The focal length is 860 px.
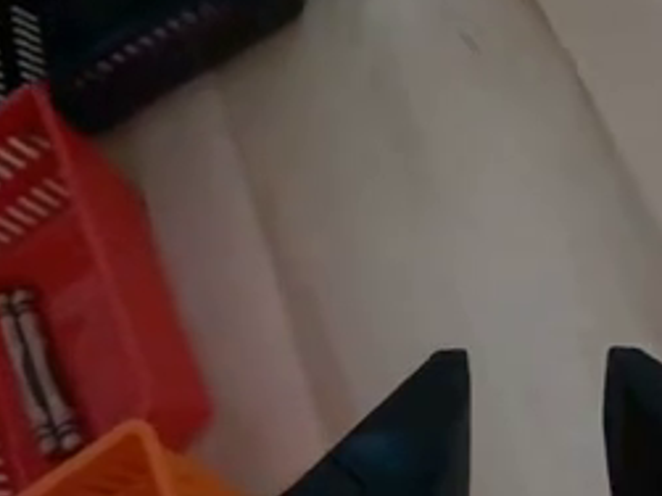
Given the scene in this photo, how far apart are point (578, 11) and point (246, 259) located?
162 millimetres

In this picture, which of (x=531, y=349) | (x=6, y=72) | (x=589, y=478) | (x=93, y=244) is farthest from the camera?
(x=6, y=72)

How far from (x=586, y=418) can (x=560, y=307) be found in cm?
3.8

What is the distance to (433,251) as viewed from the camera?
12.33 inches

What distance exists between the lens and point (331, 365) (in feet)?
1.044

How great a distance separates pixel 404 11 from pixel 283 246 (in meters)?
0.109

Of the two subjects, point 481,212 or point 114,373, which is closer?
point 481,212

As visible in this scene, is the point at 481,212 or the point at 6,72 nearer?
the point at 481,212

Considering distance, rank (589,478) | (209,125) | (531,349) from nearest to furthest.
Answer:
1. (589,478)
2. (531,349)
3. (209,125)

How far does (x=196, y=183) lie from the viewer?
0.374 metres

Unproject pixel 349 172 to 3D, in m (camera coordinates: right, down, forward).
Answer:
(0.008, -0.030, 0.341)

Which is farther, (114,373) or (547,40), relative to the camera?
(114,373)

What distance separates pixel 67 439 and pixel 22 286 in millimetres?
78

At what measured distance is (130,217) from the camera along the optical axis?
1.183 feet

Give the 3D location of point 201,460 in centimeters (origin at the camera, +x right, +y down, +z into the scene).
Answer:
(-4.6, 7.9, 33.0)

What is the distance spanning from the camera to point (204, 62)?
376 millimetres

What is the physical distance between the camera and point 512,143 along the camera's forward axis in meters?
0.312

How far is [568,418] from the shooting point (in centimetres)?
27.3

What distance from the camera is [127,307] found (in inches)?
11.88

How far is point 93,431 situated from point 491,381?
162 millimetres

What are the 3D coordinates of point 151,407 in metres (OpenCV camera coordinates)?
(-0.055, 0.050, 0.280)

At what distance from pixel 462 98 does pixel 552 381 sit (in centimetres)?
11.5

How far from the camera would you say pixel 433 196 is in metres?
0.320
